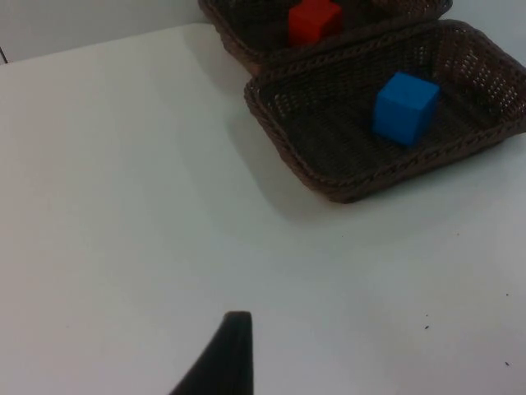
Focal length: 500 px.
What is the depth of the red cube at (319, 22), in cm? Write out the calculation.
True size ≈ 6.8 cm
Edge pixels: (288, 22), (342, 22)
Size in the image = 342 - 288 = 54 px
Depth = focal length * true size / size in the image = 500 * 6.8 / 54 = 63.0 cm
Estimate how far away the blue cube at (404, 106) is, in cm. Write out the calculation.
True size ≈ 6.9 cm
Edge pixels: (393, 140), (415, 78)
Size in the image = sqrt((415 - 393)^2 + (140 - 78)^2) = 66 px
Depth = focal length * true size / size in the image = 500 * 6.9 / 66 = 52.3 cm
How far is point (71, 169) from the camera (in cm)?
56.0
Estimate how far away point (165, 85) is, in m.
0.657
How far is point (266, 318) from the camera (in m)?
0.438
